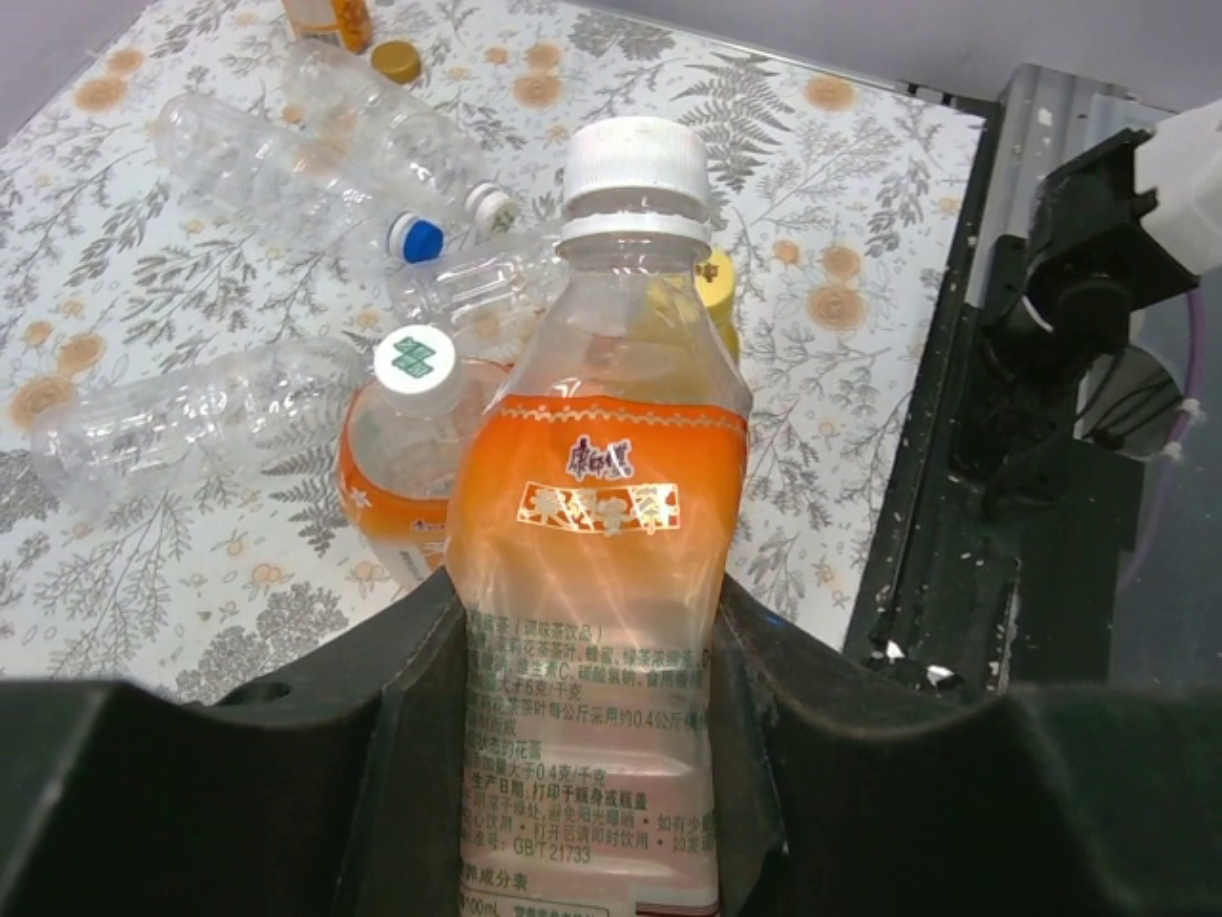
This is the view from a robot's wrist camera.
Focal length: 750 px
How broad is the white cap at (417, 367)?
Roughly 3.0 cm.
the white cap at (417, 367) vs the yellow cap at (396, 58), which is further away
The yellow cap.
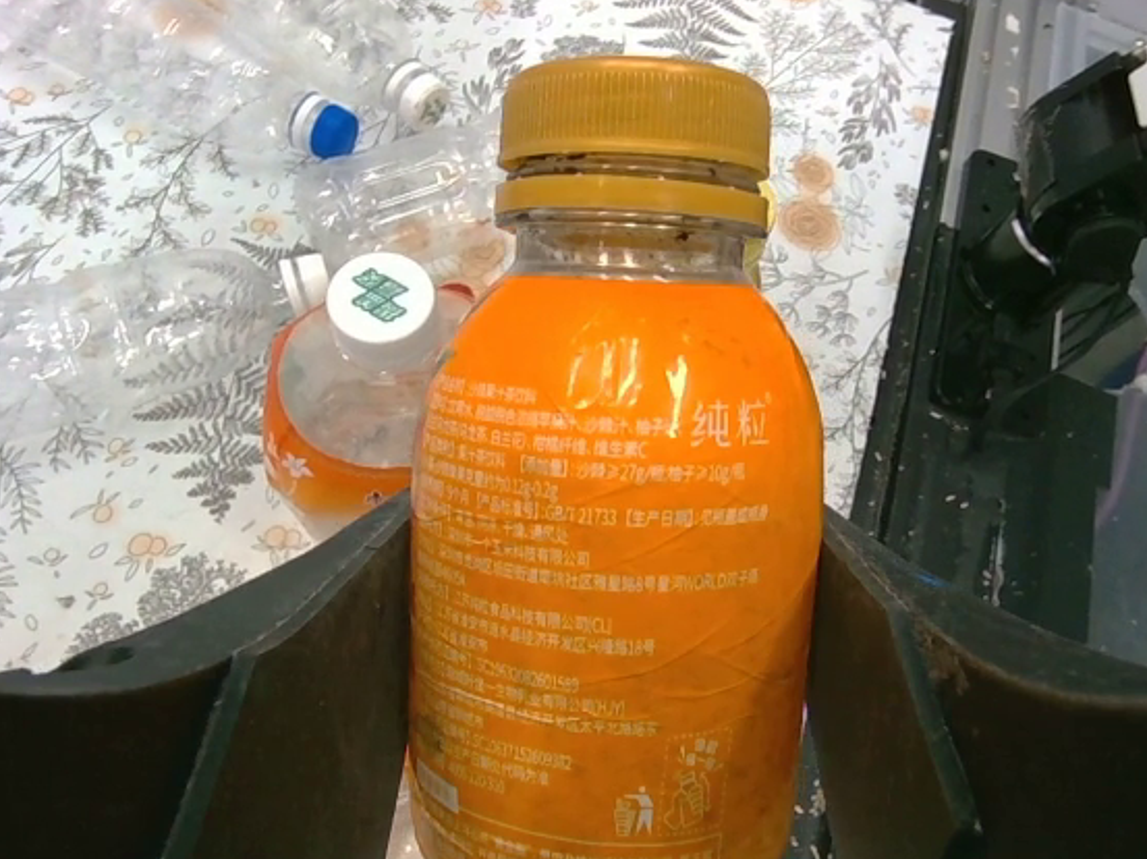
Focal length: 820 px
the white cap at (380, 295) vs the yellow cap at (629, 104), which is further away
The white cap.
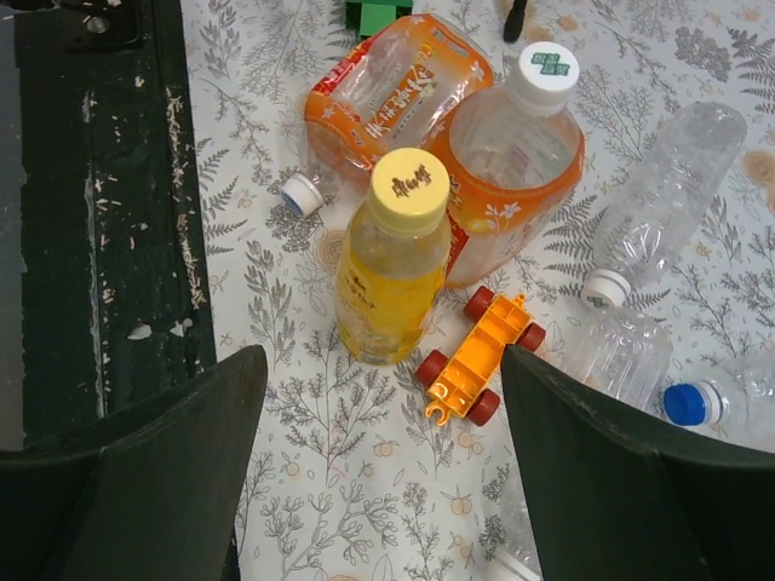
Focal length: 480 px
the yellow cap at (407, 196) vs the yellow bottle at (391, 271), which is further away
The yellow bottle.
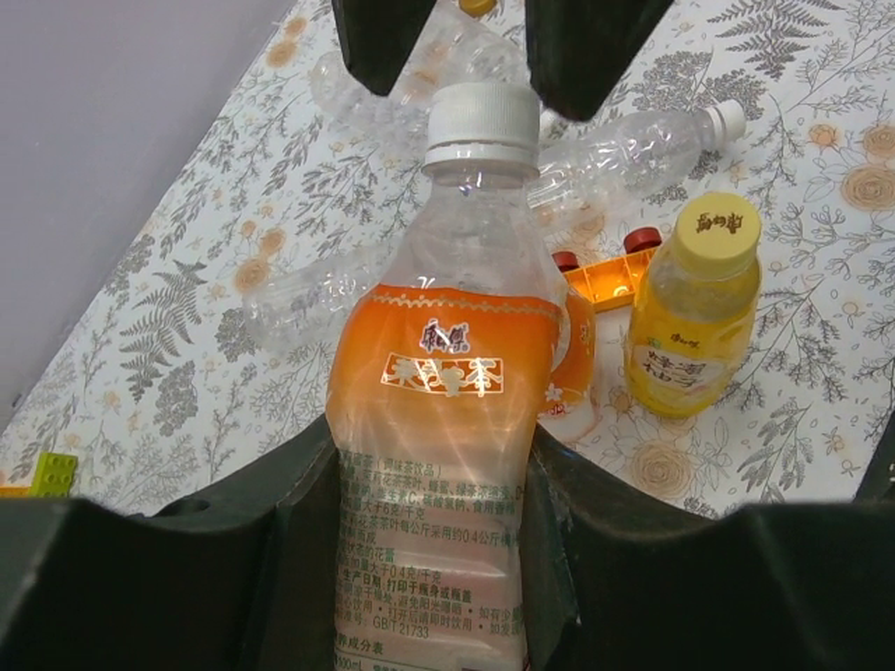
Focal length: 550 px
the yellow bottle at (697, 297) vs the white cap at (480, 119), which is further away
The yellow bottle.
